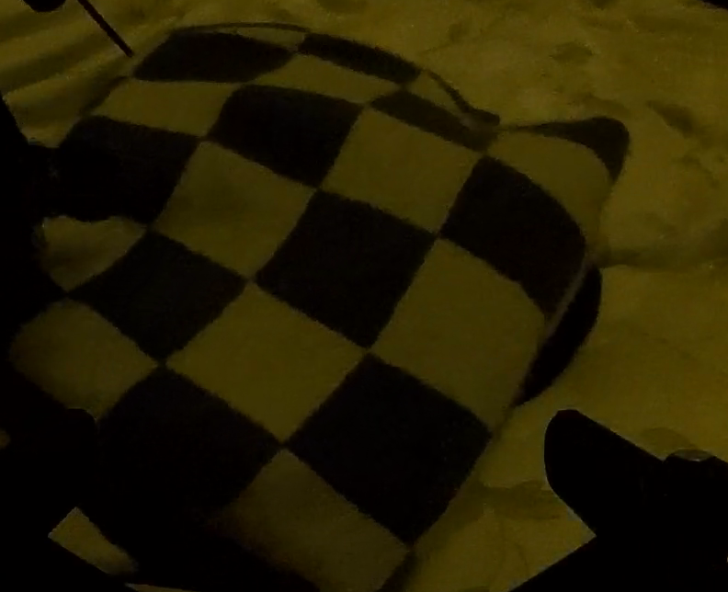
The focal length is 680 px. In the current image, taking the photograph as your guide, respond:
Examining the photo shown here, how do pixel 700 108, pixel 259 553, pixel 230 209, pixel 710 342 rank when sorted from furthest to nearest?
pixel 700 108 → pixel 710 342 → pixel 230 209 → pixel 259 553

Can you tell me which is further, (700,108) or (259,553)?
(700,108)

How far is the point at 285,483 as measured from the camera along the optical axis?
18.4cm

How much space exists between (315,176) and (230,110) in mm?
46

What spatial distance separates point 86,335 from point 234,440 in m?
0.067

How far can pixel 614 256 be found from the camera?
36.4cm

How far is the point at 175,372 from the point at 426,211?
0.100m

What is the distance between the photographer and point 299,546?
178 millimetres

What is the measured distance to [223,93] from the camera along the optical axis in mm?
259

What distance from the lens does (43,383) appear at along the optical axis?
216 millimetres

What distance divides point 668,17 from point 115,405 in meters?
0.480

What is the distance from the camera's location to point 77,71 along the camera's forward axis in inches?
15.08

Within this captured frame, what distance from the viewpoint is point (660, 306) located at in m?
0.342

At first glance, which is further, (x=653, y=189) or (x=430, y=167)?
(x=653, y=189)

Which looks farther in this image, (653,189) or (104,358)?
(653,189)

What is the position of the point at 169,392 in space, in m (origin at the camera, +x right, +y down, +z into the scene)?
(-0.058, 0.029, 0.198)

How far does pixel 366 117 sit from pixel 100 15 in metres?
0.245

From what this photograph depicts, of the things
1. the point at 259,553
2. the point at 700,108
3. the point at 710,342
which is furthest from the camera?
the point at 700,108

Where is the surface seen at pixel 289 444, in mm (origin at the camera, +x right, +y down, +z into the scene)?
(-21, 42, 190)

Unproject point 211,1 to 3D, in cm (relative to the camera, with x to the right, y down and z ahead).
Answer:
(-9.8, -19.3, 41.5)

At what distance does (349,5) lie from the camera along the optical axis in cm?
42.8

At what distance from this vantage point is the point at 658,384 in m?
0.300

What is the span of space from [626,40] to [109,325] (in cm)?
41.6
